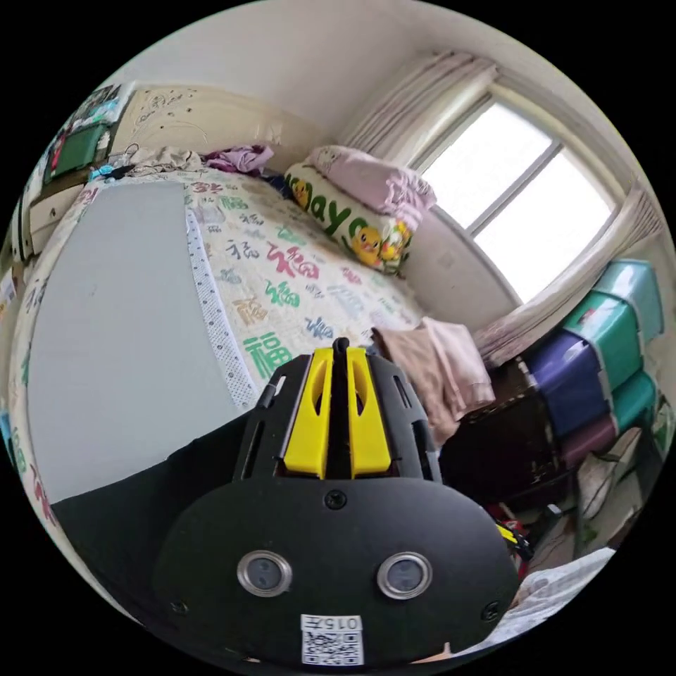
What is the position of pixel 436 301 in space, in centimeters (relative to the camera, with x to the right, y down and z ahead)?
(69.2, -30.2, 128.7)

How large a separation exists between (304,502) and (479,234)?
69.22 inches

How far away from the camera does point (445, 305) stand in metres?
1.257

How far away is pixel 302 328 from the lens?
49.8 cm

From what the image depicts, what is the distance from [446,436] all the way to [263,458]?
1.948ft

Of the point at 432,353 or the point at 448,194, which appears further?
the point at 448,194

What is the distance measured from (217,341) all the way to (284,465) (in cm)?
35.7

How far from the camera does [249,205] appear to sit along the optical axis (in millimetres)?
754

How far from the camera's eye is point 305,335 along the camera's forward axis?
0.492 metres

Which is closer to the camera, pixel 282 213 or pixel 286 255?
pixel 286 255

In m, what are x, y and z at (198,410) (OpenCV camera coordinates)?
(-0.224, 0.104, 0.254)

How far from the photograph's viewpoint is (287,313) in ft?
1.635

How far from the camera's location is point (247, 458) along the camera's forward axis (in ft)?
0.198

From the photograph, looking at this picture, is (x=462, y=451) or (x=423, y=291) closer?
(x=462, y=451)

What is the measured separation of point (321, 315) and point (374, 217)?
2.105ft

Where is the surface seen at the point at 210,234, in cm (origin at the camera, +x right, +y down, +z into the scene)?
(-42.0, -35.6, 49.7)

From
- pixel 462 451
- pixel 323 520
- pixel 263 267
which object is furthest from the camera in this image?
pixel 462 451

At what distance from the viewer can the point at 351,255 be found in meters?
1.045

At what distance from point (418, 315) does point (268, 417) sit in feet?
3.890

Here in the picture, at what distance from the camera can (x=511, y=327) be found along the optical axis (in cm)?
88.0

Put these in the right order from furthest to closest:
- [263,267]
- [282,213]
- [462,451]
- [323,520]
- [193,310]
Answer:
[282,213] > [462,451] > [263,267] > [193,310] > [323,520]

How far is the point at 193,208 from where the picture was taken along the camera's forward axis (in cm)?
51.8
